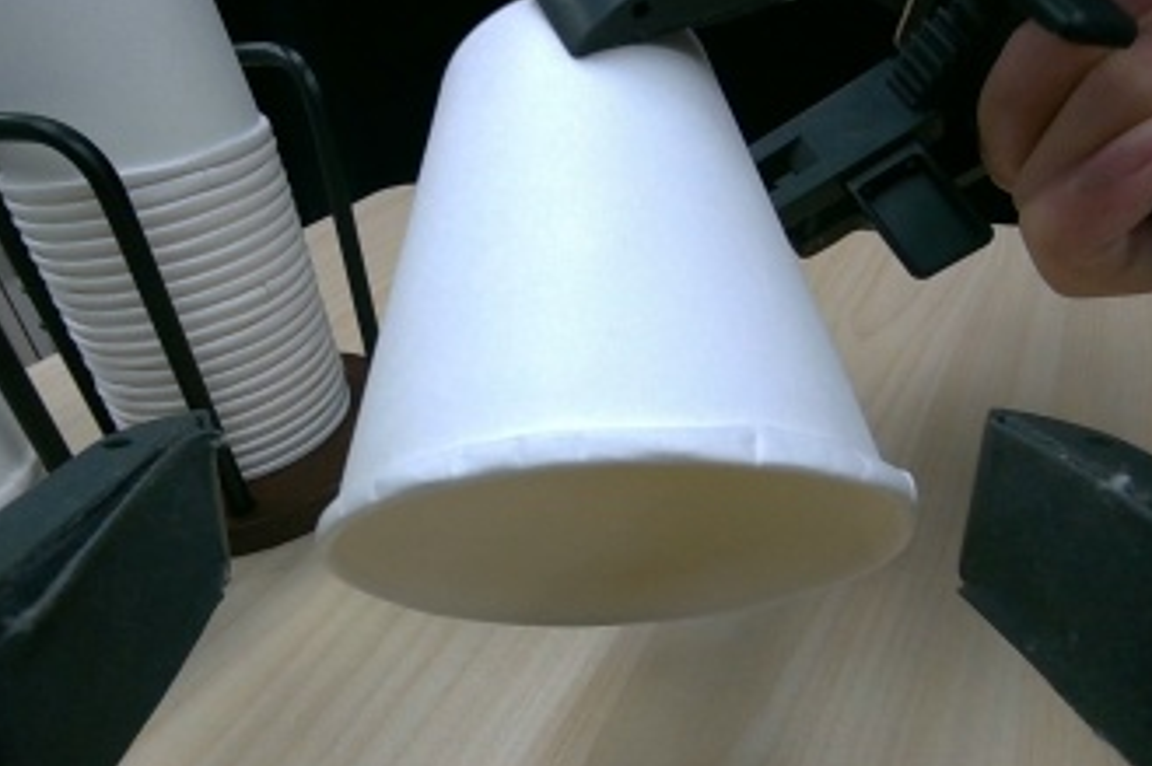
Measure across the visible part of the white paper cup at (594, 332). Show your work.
Actual span ≈ 5.6 cm
Endpoints: (397, 278), (856, 405)
Apparent span = √((856 - 397)² + (405 - 278)²) = 476 px
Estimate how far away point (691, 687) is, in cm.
17.2
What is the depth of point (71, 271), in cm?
20.0
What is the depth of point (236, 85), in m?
0.210
